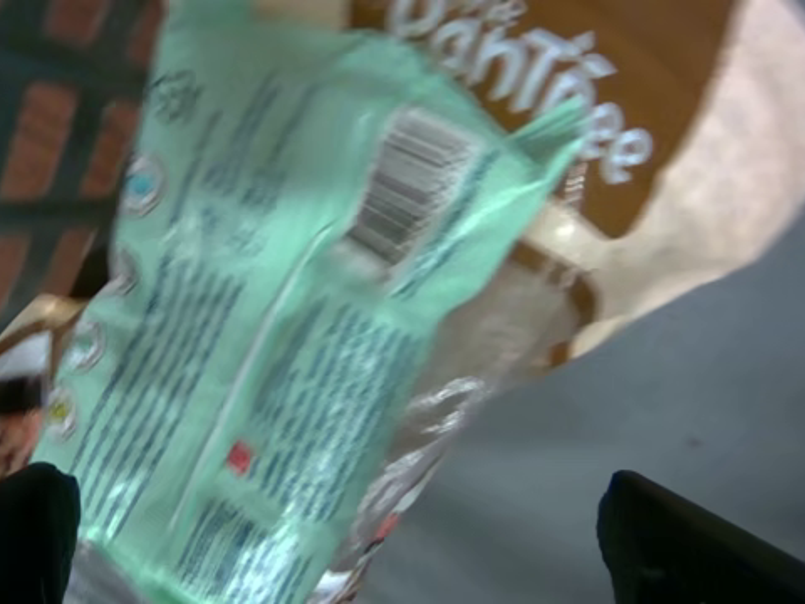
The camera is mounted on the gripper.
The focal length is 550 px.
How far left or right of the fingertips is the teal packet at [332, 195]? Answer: Right 0.001 metres
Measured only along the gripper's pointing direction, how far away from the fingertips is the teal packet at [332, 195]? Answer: 0.023 metres
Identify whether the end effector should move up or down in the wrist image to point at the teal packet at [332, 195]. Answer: Up
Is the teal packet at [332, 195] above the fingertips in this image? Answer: Yes
